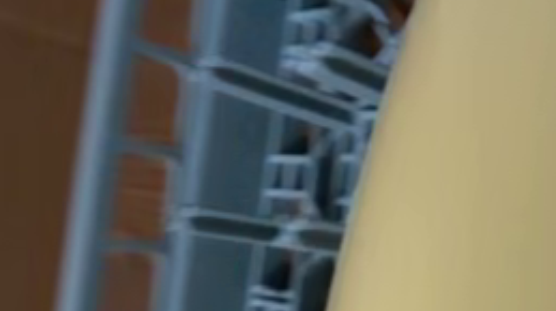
- the surface at x=254, y=73 depth value (cm): 26.4
- the surface at x=20, y=37 distance from lens (cm): 46.4
- proximity winner the surface at x=243, y=149 vs the surface at x=39, y=187: surface at x=243, y=149
- sensor-to-surface at x=159, y=28 distance (cm): 30.0
- the surface at x=37, y=86 depth estimate (cm): 47.2
- the surface at x=39, y=67 depth value (cm): 47.2
